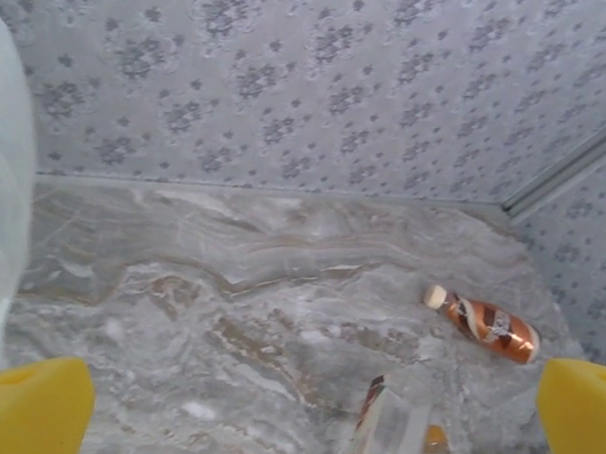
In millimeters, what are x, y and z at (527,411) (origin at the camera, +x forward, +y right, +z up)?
(620, 312, -255)

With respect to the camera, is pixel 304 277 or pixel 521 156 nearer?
pixel 304 277

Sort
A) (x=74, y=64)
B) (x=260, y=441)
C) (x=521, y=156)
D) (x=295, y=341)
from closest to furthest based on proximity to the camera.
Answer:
(x=74, y=64), (x=260, y=441), (x=295, y=341), (x=521, y=156)

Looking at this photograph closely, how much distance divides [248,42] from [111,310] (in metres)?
0.287

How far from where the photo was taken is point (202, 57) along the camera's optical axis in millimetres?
417

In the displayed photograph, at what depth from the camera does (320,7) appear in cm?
40.5

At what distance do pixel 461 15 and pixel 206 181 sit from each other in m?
0.352

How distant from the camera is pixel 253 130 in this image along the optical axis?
20.68 inches

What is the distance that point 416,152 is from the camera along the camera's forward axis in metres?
0.668

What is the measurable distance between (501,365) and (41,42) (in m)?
0.673

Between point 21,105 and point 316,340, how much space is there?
415 mm

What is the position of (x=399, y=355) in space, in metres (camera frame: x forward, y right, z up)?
(0.568, 0.122, -0.161)

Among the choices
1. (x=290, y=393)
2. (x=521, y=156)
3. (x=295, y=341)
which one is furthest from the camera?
(x=521, y=156)

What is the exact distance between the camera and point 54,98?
412mm

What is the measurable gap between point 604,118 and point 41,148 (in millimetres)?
827

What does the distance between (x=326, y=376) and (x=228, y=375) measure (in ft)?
0.377

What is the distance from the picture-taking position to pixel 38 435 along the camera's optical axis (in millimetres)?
79

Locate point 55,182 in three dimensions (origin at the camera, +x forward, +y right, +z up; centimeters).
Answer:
(47.7, -26.4, 4.8)

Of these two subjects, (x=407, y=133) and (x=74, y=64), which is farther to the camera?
(x=407, y=133)

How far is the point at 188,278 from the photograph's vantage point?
490mm

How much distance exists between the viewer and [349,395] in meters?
0.505

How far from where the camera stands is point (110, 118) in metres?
0.451
